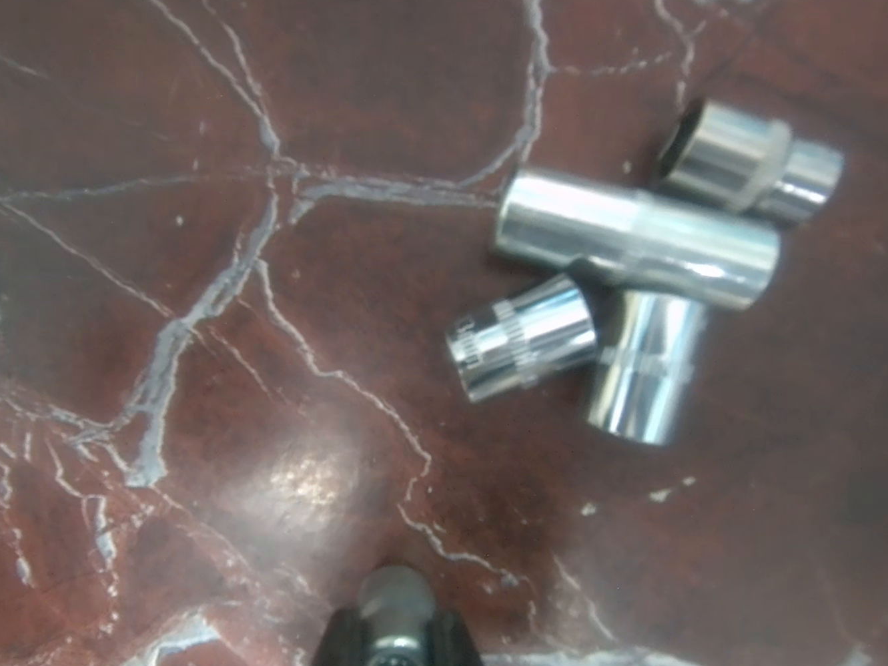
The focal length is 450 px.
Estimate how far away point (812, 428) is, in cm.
9.5
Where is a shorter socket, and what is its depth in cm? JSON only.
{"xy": [530, 338], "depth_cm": 8.3}
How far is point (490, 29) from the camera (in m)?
0.094
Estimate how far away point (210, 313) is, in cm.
10.8
